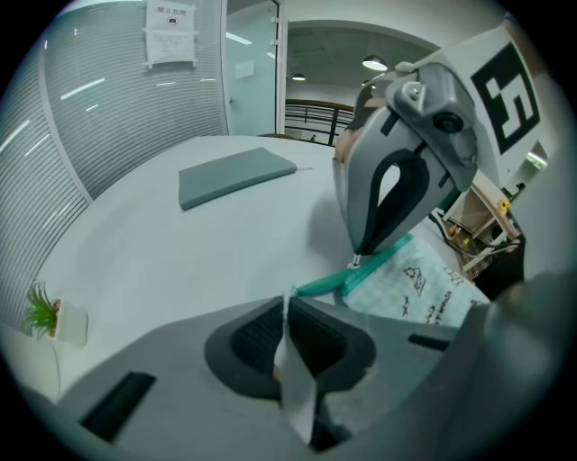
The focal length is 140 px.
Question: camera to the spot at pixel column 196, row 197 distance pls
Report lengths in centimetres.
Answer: Depth: 18.1 centimetres.

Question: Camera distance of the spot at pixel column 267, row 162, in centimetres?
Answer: The depth is 25.9 centimetres.

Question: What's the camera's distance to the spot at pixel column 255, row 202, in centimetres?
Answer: I'd say 19.6 centimetres.

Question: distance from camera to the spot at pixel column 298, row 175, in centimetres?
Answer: Around 25.6 centimetres.

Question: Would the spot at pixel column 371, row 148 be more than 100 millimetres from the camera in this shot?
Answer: no

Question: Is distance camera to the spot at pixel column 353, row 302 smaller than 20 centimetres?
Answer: yes

